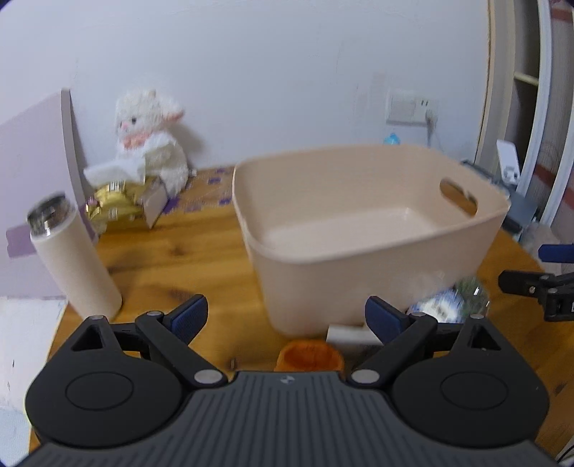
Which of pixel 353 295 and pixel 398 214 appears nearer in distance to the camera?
pixel 353 295

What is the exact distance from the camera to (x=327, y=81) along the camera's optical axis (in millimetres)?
544

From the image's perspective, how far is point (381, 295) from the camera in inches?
8.69

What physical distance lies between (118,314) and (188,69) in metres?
0.494

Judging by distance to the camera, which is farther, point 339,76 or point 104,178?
point 339,76

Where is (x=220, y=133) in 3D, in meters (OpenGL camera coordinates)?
(-0.156, 0.230, -0.573)

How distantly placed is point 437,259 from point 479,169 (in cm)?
70.0

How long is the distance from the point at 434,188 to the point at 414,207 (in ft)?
0.174

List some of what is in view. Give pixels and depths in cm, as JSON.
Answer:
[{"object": "cream flask", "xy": [72, 259], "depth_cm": 20.0}, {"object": "white plush toy", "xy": [151, 140], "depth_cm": 43.1}]

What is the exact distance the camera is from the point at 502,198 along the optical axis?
0.233 meters

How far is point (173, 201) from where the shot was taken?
485 millimetres

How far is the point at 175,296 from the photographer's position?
29.5 centimetres

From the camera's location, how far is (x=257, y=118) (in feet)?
1.868

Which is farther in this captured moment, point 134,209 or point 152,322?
point 134,209

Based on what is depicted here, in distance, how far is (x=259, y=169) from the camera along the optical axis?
327mm

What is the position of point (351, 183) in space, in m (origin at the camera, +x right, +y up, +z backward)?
(0.093, 0.074, -0.382)

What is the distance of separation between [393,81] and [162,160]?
0.572 meters

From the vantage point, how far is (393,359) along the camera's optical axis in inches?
2.62
